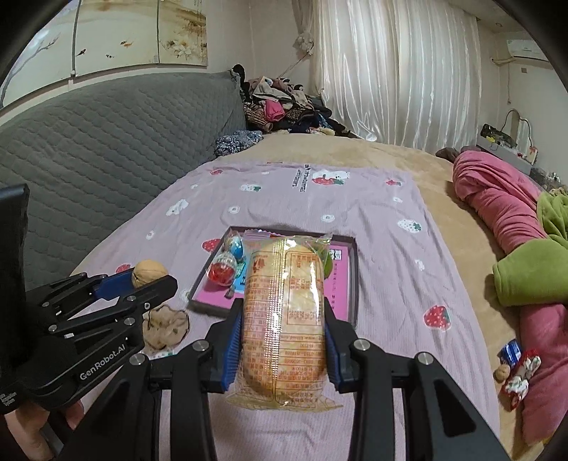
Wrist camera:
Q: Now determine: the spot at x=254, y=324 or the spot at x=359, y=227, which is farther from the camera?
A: spot at x=359, y=227
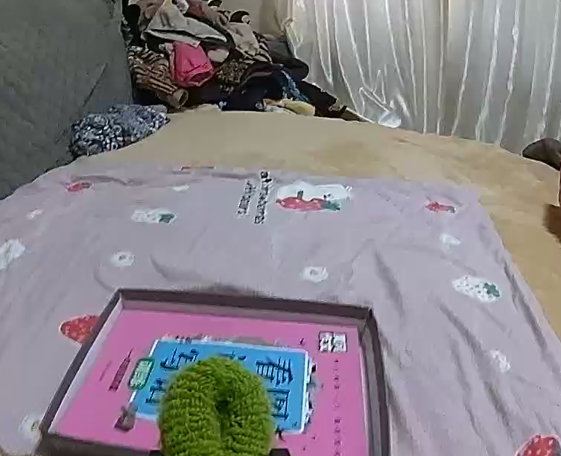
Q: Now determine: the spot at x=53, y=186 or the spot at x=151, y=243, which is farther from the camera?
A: spot at x=53, y=186
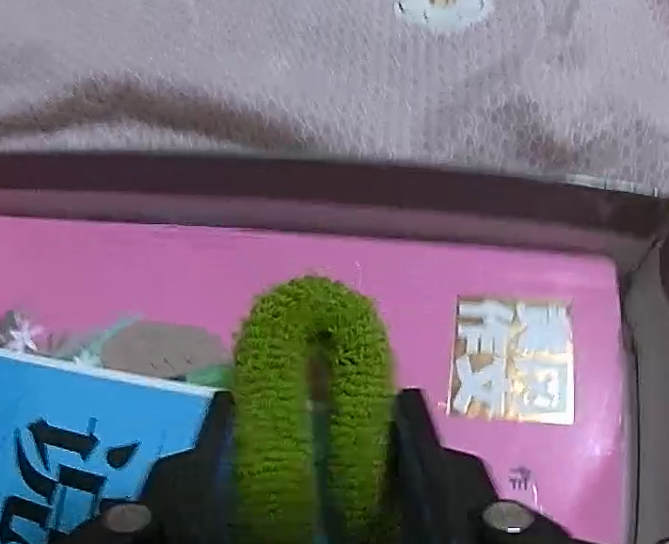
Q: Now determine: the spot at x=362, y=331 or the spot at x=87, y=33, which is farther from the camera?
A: spot at x=87, y=33
